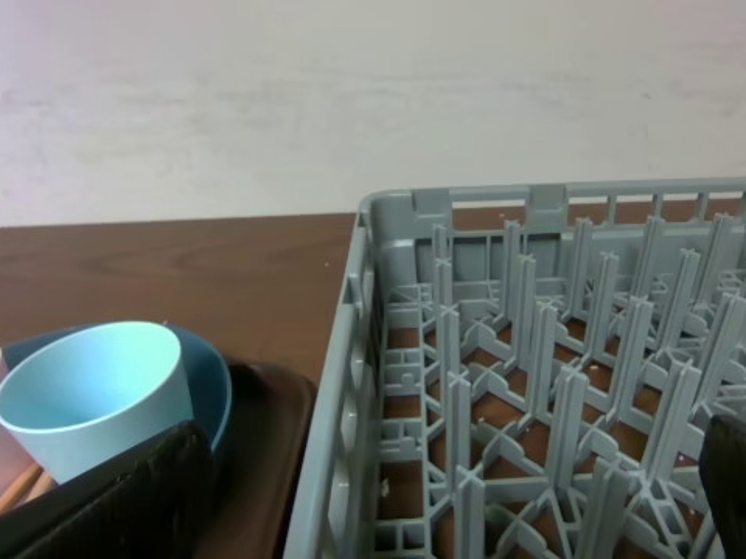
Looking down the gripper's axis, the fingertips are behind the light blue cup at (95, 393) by 145 millimetres.
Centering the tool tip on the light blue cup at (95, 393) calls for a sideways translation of 189 millimetres left.
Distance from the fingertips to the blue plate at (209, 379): 251 millimetres.
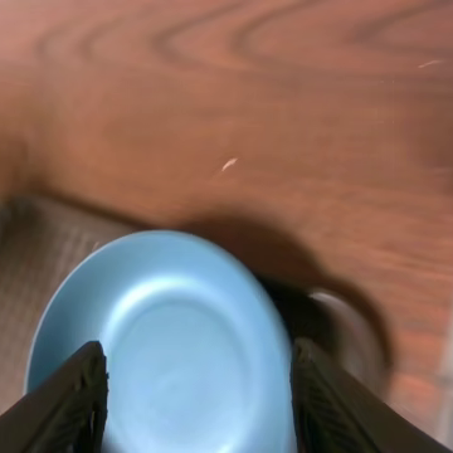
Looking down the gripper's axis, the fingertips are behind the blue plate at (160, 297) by 194 millimetres.
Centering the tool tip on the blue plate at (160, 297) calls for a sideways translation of 23 millimetres left.
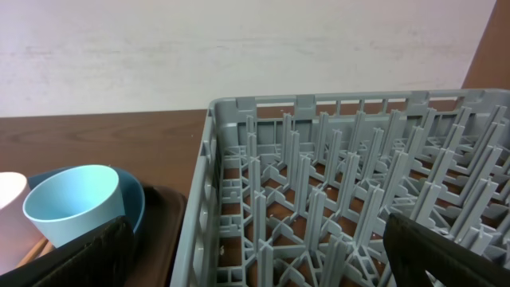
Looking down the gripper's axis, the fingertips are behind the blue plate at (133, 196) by 174 millimetres.
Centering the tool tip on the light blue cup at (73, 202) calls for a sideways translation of 189 millimetres left.
